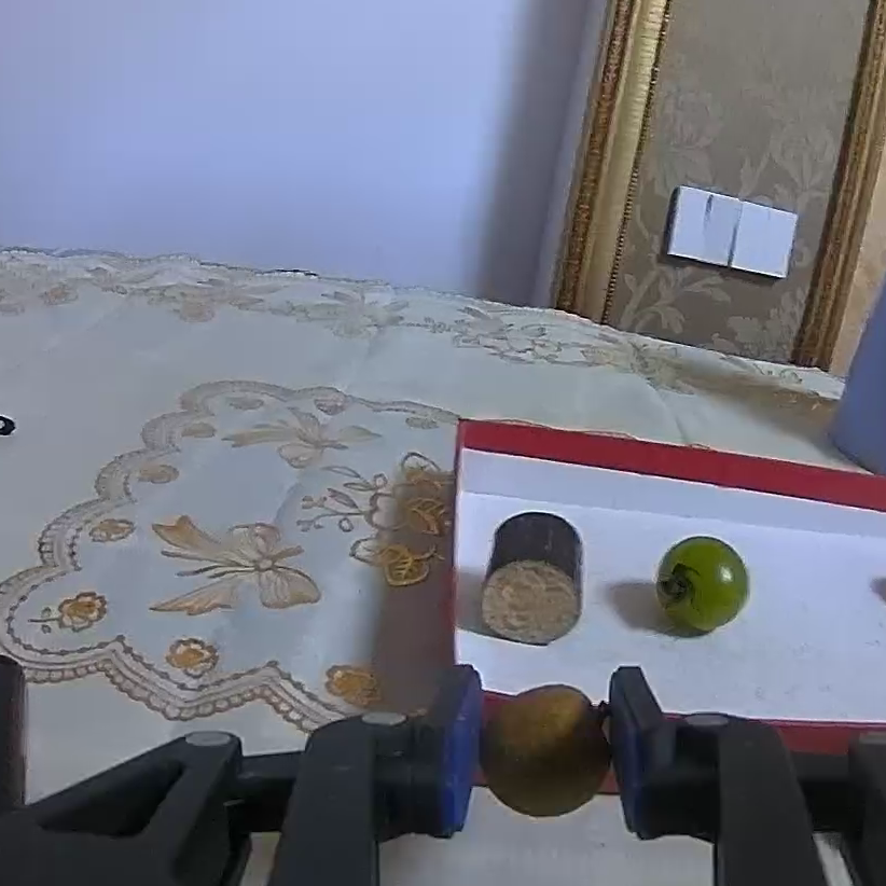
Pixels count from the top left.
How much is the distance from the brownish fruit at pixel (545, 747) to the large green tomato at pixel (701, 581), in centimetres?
It comes to 16.4 centimetres.

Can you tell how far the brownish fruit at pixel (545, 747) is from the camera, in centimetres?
Its depth is about 13.0 centimetres.

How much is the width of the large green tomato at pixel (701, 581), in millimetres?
34 millimetres, roughly.

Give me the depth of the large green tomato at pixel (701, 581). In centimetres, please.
Close to 28.4 centimetres.

